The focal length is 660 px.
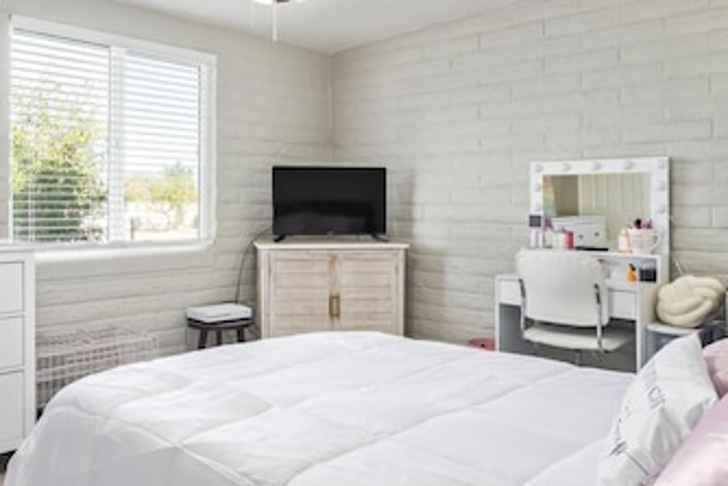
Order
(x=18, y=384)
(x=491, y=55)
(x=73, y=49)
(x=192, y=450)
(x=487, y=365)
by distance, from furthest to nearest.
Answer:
(x=491, y=55) > (x=73, y=49) > (x=18, y=384) > (x=487, y=365) > (x=192, y=450)

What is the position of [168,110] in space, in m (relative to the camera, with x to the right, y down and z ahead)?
(-1.29, -0.88, 4.14)

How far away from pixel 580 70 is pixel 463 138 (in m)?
0.84

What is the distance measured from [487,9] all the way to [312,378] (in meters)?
3.06

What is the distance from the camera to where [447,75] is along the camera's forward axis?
4.51m

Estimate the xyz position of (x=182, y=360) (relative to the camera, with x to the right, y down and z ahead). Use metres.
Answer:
(-0.63, 0.40, 2.20)

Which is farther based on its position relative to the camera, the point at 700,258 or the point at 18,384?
the point at 700,258

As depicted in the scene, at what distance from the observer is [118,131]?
3859 millimetres

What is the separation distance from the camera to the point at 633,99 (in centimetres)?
382

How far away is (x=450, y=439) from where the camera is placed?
161 centimetres

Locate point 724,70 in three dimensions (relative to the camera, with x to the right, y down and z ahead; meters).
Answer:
(1.77, -0.87, 3.52)

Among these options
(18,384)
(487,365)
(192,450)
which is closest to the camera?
(192,450)

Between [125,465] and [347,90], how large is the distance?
13.0 feet

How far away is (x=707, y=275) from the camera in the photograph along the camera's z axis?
144 inches

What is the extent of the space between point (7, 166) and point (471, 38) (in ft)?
9.76

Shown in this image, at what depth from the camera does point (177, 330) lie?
420cm

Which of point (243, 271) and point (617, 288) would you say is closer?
point (617, 288)

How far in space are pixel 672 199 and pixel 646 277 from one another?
0.44 metres

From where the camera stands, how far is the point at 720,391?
1600 mm

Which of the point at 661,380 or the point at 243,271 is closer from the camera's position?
the point at 661,380

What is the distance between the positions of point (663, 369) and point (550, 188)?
260 centimetres

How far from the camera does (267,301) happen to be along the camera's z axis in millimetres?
4338

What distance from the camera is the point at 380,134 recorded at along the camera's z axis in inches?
195
